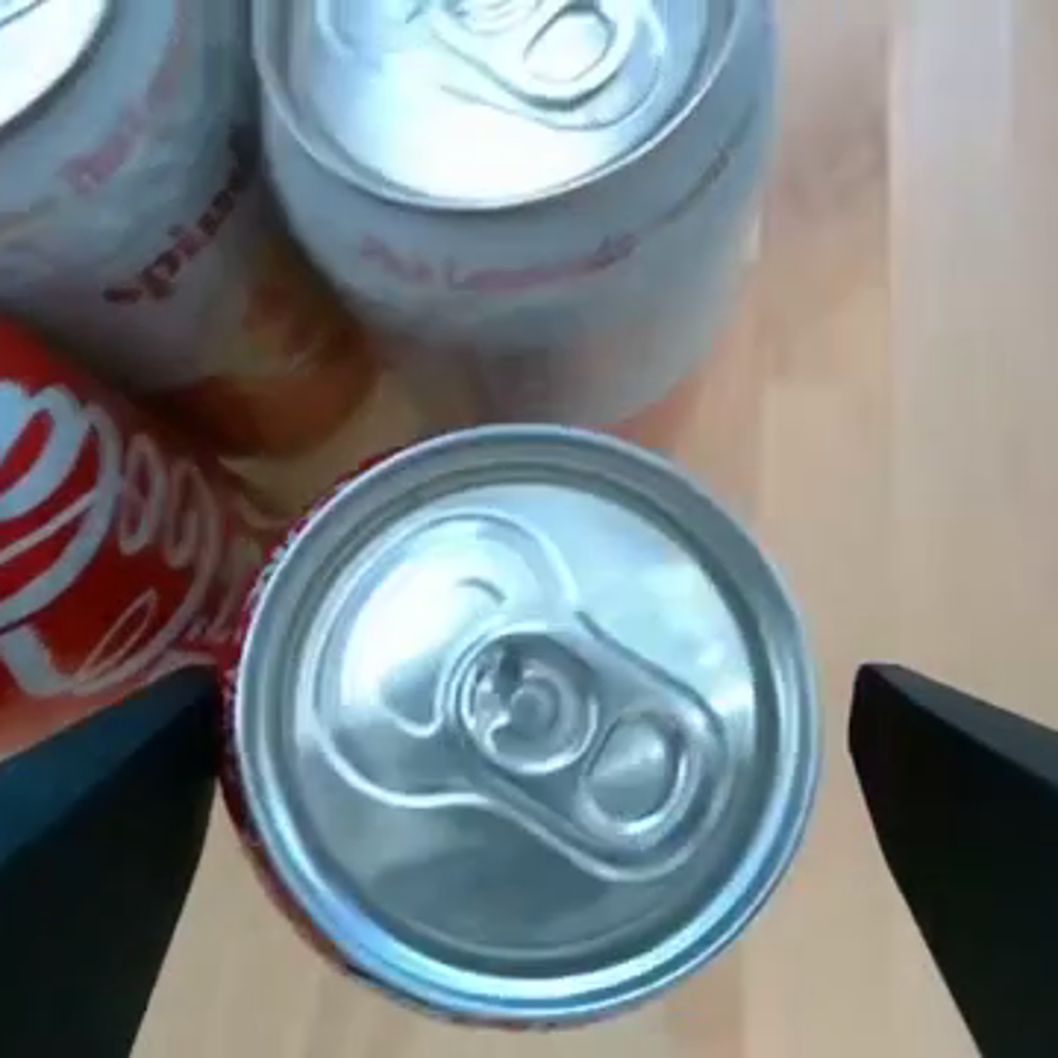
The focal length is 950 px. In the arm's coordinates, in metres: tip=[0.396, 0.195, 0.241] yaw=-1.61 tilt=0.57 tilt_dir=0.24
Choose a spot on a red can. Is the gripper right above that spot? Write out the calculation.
Red can: pixel (515, 721)
Spot straight below the gripper: (525, 705)
Error right in the picture ≈ 0.001 m
Error up in the picture ≈ -0.002 m
Picture right, in the arm's axes = (cos(yaw), sin(yaw)) = (cos(-1.61), sin(-1.61)) = (-0.039, -0.999)
Picture up, in the arm's axes = (-sin(yaw), cos(yaw)) = (0.999, -0.039)
Move = error right × picture right + error up × picture up = 0.001 × (-0.039, -0.999) + (-0.002) × (0.999, -0.039) = (-0.002, -0.001) m
Goal = tip + move = (0.396, 0.195) + (-0.002, -0.001) = (0.394, 0.194) m
Distance to move = √((-0.002)² + (-0.001)²) = 0.002 m
Lined up (within 0.02 m)? 0.002 < 0.02, so yes
